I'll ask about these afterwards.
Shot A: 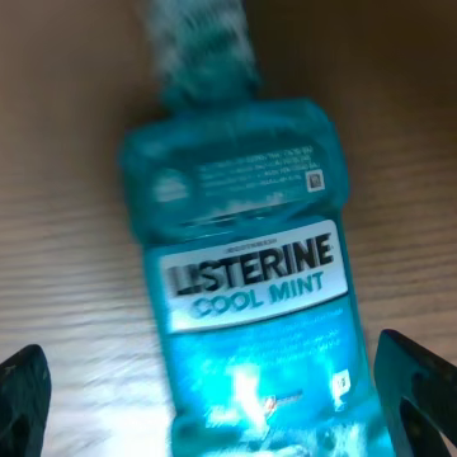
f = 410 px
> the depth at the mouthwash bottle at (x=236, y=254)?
5.1 in
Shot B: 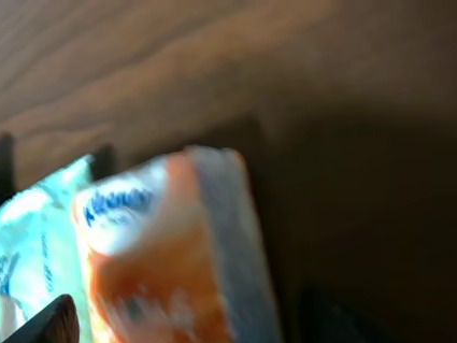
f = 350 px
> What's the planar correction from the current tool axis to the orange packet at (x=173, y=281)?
Left 0.1 in and up 0.5 in
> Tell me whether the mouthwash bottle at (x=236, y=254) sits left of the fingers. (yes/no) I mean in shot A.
No
